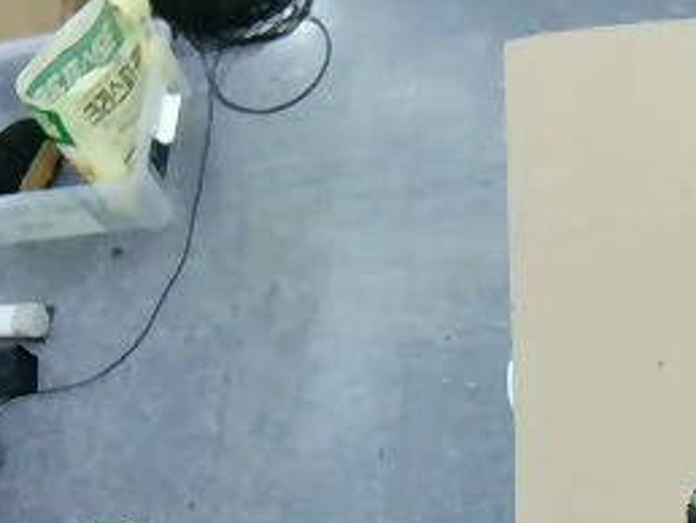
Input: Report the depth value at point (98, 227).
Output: The distance from the camera to point (98, 227) is 1.79 m.
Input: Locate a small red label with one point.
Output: I don't see any small red label in this image.
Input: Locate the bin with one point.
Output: (6, 214)
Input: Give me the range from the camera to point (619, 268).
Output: From where the picture was taken, point (619, 268) is about 0.51 m away.
